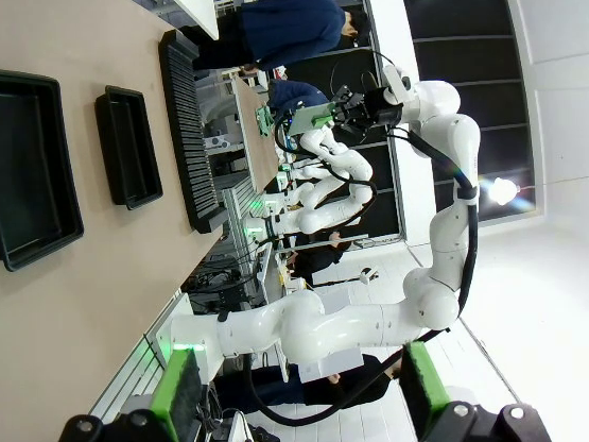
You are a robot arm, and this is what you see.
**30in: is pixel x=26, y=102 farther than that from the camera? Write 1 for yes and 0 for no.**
0

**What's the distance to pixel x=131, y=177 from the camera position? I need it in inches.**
23.4in

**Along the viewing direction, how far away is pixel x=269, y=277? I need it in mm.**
2220mm

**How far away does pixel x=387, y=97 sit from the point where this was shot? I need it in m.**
0.701m

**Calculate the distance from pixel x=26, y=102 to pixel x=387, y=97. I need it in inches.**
24.0in

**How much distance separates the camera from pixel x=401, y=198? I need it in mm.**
5476mm

